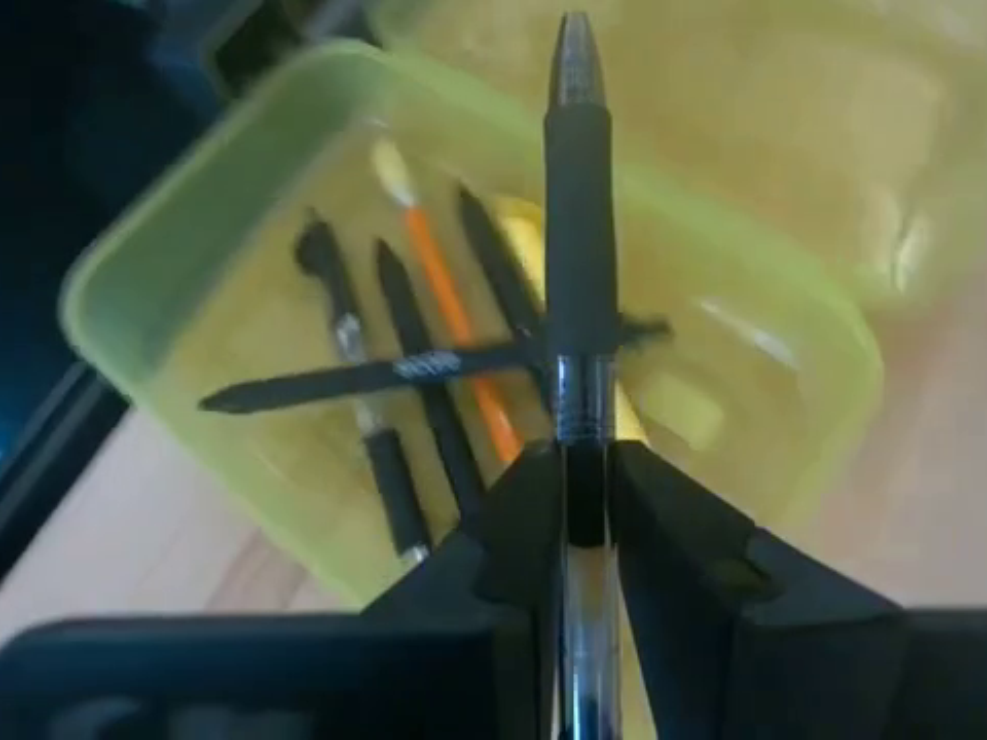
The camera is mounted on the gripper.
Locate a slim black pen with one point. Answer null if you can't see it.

column 570, row 270

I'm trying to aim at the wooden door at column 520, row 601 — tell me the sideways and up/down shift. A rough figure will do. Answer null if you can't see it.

null

